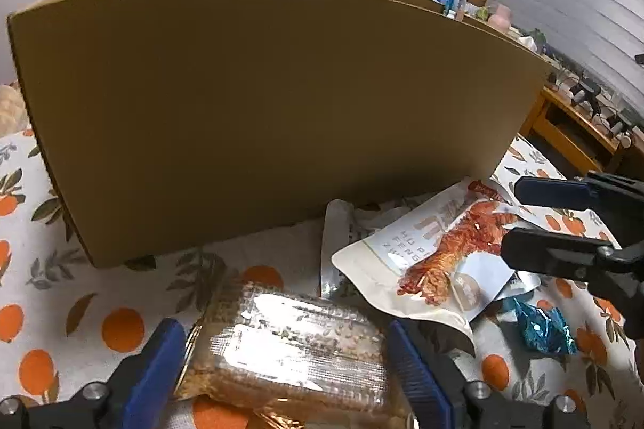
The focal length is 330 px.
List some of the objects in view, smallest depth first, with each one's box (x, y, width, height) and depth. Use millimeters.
- blue wrapped candy: [512, 297, 65, 58], 130 mm
- white snack pouch: [332, 180, 202, 157], 135 mm
- pink bottle: [487, 4, 24, 30], 1093 mm

